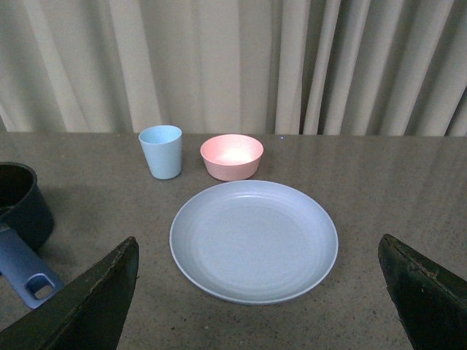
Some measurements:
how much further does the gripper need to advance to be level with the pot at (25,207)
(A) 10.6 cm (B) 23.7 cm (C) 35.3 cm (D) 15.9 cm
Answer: (B)
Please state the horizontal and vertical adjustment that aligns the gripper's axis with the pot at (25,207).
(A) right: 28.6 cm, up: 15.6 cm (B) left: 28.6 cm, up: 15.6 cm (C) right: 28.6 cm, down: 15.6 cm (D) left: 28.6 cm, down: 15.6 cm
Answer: (D)
